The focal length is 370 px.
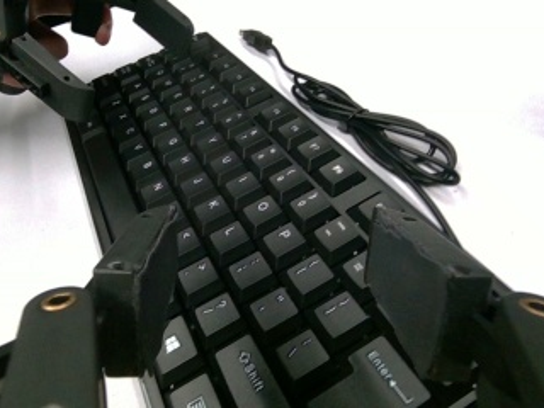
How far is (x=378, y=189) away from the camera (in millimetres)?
168

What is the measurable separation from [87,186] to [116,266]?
0.495ft

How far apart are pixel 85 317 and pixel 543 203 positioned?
19.4 cm

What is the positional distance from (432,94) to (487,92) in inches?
1.16

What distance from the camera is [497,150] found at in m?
0.202

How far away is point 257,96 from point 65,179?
13.2 centimetres

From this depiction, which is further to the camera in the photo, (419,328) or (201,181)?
(201,181)

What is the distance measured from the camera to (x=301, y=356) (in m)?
0.125

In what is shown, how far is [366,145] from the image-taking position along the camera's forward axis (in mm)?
209

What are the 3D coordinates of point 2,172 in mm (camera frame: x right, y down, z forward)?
(-185, -22, 235)

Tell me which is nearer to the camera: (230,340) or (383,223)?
(383,223)

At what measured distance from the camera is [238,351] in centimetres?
12.9

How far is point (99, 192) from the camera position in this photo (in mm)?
191

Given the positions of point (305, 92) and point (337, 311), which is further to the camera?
point (305, 92)

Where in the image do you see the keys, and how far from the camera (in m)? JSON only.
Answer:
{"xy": [233, 187], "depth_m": 0.176}

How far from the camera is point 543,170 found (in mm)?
190

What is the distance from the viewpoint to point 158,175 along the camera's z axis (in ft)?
0.621

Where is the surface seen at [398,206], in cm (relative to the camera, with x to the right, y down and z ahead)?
(5.1, 0.1, 15.5)
